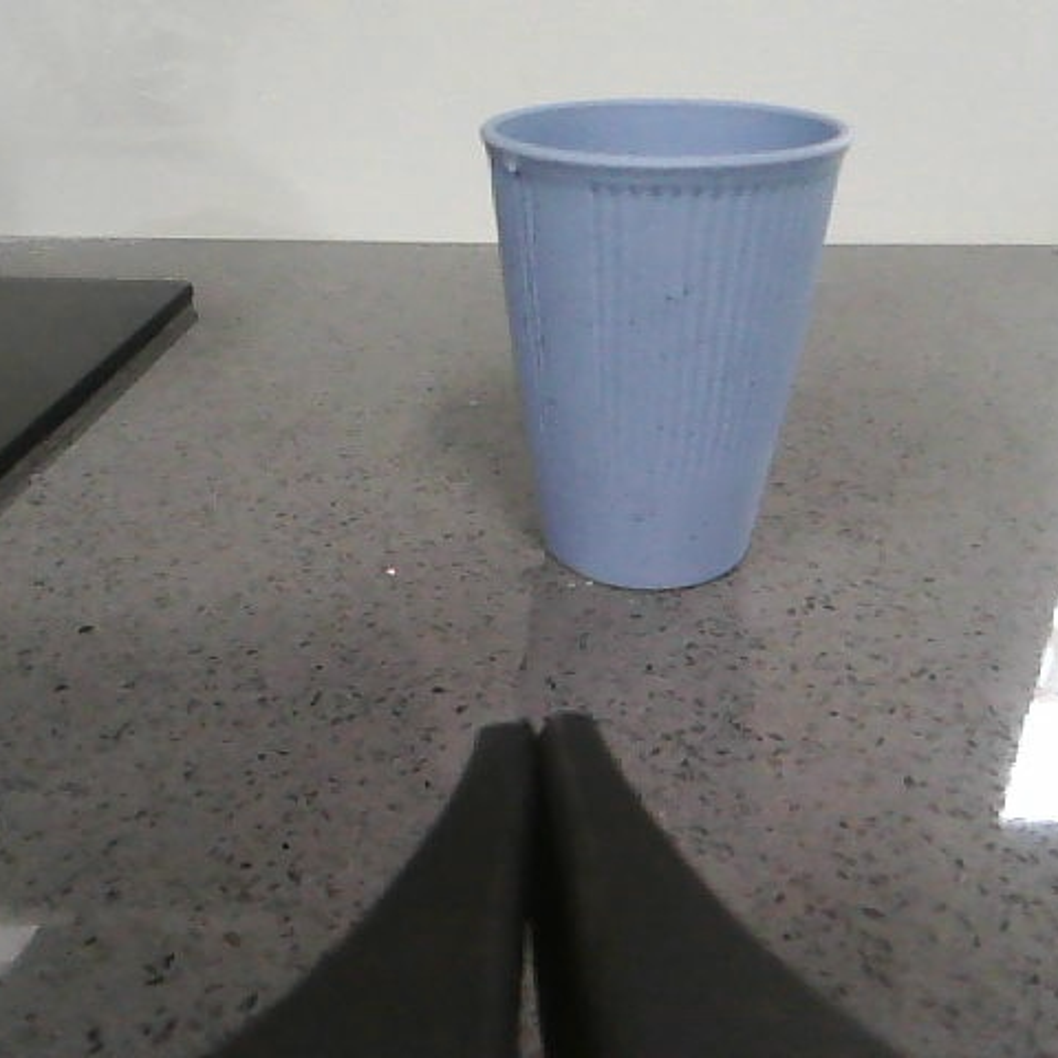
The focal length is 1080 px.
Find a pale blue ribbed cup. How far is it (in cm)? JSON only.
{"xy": [666, 331], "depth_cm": 23.0}
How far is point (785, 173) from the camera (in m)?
0.216
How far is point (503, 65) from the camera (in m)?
0.522
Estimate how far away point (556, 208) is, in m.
0.223
